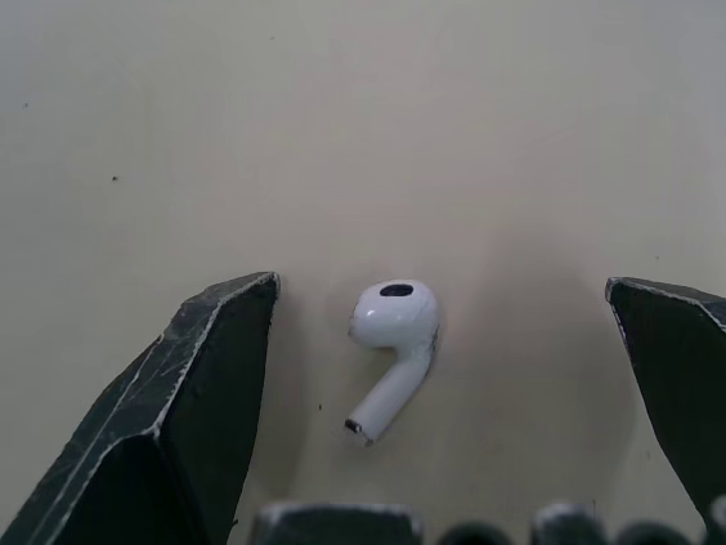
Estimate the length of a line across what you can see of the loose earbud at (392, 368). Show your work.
Physical size ≈ 2.8 cm
Opposite edges: (391, 424), (396, 279)
Size in pixels = √((396 − 391)² + (424 − 279)²) = 145 px
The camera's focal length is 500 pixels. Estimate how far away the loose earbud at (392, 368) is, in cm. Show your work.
Distance from the camera = focal length × physical size ÷ size in pixels = 500 × 2.8 ÷ 145 = 9.7 cm
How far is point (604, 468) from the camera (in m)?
0.092
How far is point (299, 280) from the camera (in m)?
0.105
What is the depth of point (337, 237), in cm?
11.0
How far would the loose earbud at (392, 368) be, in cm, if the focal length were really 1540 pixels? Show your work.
Distance from the camera = focal length × physical size ÷ size in pixels = 1540 × 2.8 ÷ 145 = 29.7 cm
